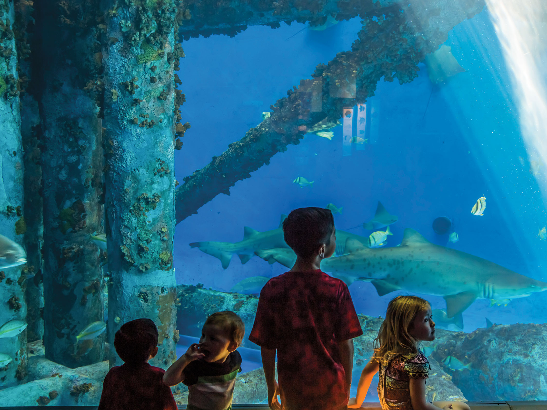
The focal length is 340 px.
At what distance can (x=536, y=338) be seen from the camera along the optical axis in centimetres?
477

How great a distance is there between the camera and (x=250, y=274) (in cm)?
2250

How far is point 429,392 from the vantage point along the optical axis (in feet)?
12.5

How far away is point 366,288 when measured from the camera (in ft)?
60.2

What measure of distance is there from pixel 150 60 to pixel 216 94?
25246mm

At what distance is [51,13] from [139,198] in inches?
95.2

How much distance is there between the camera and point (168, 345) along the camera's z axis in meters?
3.73

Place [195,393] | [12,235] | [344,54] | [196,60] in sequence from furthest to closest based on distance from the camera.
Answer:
[196,60] → [344,54] → [12,235] → [195,393]

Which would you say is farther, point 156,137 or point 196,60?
point 196,60

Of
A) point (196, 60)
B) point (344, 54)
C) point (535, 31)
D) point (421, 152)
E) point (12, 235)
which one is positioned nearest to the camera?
point (12, 235)

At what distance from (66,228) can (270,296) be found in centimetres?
342

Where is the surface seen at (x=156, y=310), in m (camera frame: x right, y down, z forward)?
(-1.26, 1.13, 3.64)

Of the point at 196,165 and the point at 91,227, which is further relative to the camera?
the point at 196,165

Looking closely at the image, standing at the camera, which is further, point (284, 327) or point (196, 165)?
point (196, 165)

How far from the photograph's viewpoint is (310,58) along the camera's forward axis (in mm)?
24209

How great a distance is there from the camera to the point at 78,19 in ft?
12.4

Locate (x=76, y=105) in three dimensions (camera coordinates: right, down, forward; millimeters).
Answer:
(-2217, -1114, 3794)

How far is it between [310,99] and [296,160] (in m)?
21.7

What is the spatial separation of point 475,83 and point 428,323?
72.2 feet

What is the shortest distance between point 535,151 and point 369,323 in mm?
15218

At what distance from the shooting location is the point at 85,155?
12.6 feet

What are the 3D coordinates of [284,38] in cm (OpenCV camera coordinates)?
(72, -1164, 2371)

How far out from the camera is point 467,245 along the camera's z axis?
67.1ft
